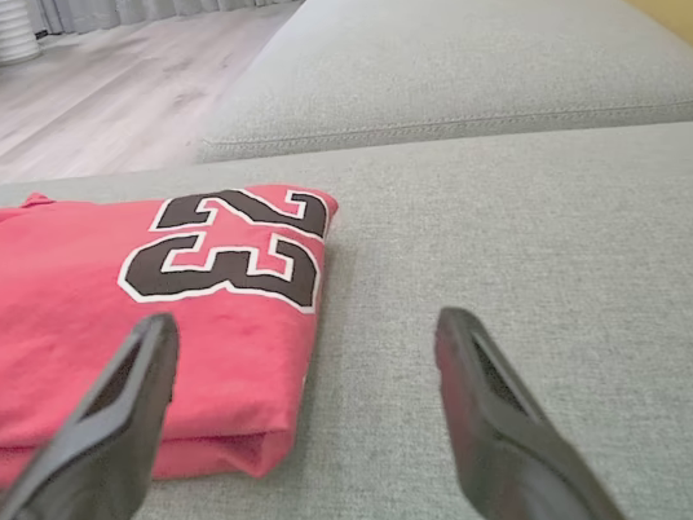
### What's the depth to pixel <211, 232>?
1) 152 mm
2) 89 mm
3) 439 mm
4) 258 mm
4

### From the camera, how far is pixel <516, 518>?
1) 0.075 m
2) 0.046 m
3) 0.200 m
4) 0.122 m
1

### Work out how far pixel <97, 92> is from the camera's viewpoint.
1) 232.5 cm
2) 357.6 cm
1

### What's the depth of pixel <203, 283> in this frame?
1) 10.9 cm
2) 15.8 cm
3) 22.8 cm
3

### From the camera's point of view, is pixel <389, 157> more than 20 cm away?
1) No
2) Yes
2

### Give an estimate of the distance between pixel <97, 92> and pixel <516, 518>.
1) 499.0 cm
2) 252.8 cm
2

